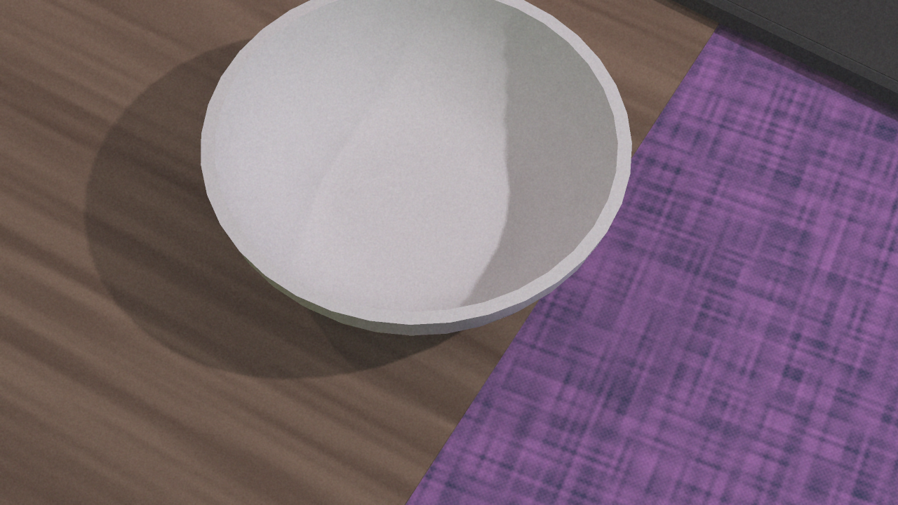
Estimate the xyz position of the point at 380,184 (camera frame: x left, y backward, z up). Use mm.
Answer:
(16, -378, 15)

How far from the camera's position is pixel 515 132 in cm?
38.3

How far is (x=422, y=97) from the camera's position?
0.389 metres

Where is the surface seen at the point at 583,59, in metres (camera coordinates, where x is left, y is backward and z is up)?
(-0.030, -0.367, 0.043)

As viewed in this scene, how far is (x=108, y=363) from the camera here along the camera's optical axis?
0.357 meters

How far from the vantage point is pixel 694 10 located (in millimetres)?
411

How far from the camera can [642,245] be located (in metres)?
0.376

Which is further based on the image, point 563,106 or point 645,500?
point 563,106

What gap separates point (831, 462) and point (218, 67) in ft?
0.561

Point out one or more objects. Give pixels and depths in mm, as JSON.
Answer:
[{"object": "bowl", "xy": [416, 158], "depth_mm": 383}]

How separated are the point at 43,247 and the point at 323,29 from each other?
8.0cm

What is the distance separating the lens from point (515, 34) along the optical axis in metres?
0.379

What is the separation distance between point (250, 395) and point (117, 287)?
0.041 m

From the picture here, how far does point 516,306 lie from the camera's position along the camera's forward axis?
334 millimetres

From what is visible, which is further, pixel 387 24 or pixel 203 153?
pixel 387 24

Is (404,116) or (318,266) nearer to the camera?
(318,266)

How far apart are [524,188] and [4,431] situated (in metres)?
0.125

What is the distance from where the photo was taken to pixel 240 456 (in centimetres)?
34.6
